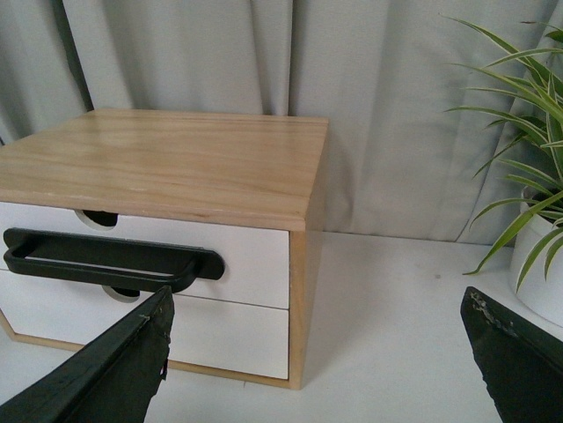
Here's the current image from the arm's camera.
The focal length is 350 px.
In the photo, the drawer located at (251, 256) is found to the left of the gripper.
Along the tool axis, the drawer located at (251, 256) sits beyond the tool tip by 5.8in.
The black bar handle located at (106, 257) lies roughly 9.7in from the fingertips.
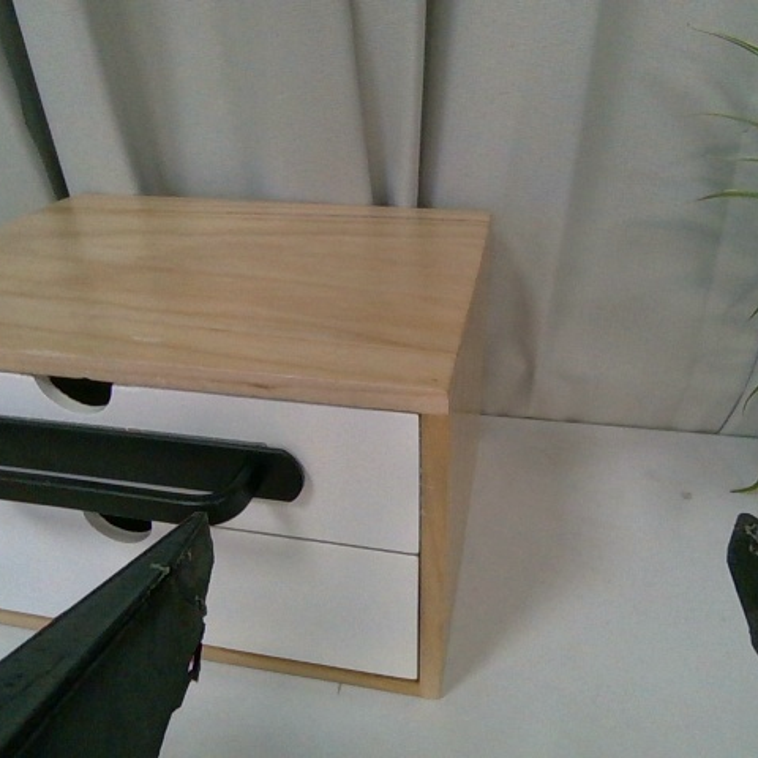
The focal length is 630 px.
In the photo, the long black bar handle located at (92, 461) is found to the left of the gripper.
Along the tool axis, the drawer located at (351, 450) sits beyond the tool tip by 5.8in.
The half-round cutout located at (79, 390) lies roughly 10.3in from the fingertips.
